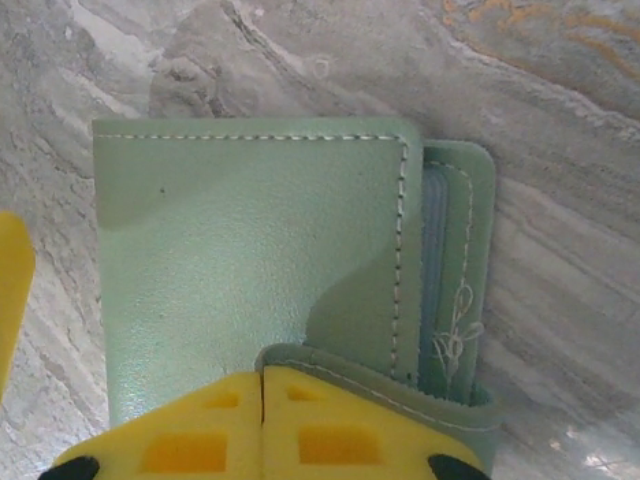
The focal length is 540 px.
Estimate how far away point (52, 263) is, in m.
0.148
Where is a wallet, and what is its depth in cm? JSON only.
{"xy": [316, 248], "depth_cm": 10.0}
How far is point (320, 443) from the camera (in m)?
0.072
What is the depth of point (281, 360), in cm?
10.3
